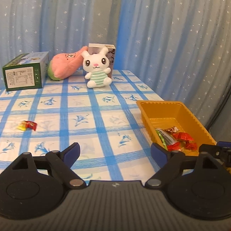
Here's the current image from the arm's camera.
What depth would a depth sensor at the camera report for the table at [83, 110]? Answer in a sentence.

The range from the camera to the table at [83, 110] is 0.470 metres.

Please report the distance between the lens and the orange tray at [199, 122]. Answer in a sentence.

From the lens, the orange tray at [199, 122] is about 0.406 metres away.

Guess how far the spot at [66, 45] is from the lens. Answer in a sentence.

From the look of it, the spot at [66, 45] is 0.763 metres from the camera.

For this image, determine the depth of the spot at [83, 46]. Answer in a sentence.

Looking through the camera, the spot at [83, 46] is about 0.796 metres away.

